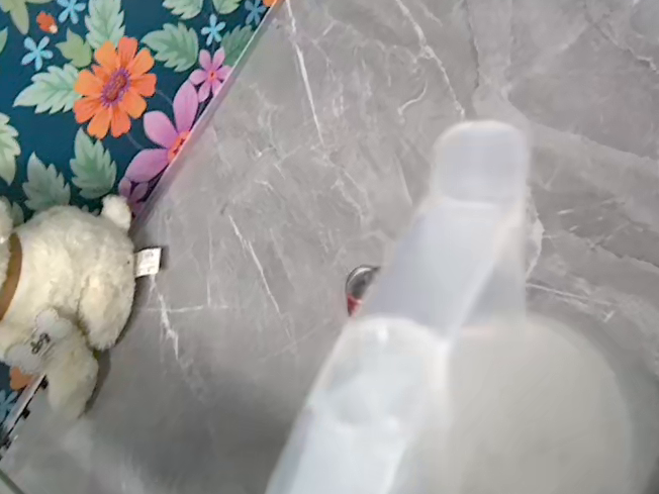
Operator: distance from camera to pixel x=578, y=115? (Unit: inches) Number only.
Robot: 22.5
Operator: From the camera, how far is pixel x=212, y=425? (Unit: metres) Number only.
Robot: 0.594
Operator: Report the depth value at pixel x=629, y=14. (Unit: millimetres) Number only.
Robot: 587
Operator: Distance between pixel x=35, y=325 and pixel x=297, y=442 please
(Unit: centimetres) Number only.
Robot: 56.9
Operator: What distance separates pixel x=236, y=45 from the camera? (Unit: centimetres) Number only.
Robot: 81.3
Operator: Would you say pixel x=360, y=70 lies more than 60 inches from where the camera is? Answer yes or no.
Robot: No.
